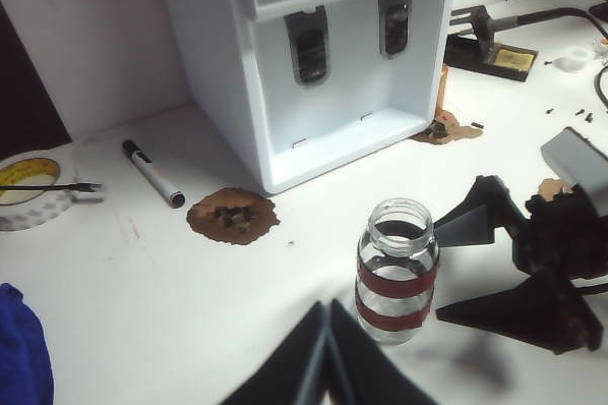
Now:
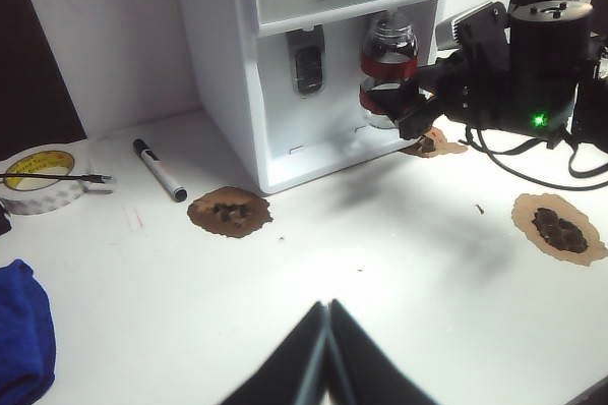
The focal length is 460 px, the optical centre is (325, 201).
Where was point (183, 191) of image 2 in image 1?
[180, 196]
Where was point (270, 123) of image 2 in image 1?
[271, 116]
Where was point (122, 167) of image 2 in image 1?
[112, 172]
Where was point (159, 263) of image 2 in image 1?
[159, 277]
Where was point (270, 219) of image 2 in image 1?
[277, 222]
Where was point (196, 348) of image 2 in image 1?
[208, 373]
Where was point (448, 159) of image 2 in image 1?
[464, 144]
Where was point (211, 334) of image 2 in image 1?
[223, 356]
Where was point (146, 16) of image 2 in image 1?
[127, 5]
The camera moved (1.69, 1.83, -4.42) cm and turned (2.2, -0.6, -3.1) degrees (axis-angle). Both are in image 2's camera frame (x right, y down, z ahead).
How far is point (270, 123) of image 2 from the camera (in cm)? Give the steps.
In image 1: (271, 116)
Lens distortion: small
Without the rotation = (271, 116) rotated by (-2.2, 0.6, 3.1) degrees = (280, 132)
Disparity in x = 280 - 270 = 10 px
Pixels from centre = 280 - 325 = -45 px
Depth = (focal length * move right - pixels from centre * move ahead) / disparity = (460 * 1.69 - (-45) * (-4.42)) / 10 = (777.4 - 198.9) / 10 = 578.5 / 10 = 57.9 cm
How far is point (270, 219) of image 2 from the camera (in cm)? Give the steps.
In image 1: (277, 222)
Lens distortion: small
Without the rotation = (277, 222) rotated by (-2.2, 0.6, 3.1) degrees = (280, 237)
Disparity in y = 237 - 219 = 18 px
Pixels from centre = 237 - 201 = 36 px
Depth = (focal length * move down - pixels from centre * move ahead) / disparity = (460 * 1.83 - 36 * (-4.42)) / 18 = (841.8 - (-159.12)) / 18 = 1000.92 / 18 = 55.6 cm
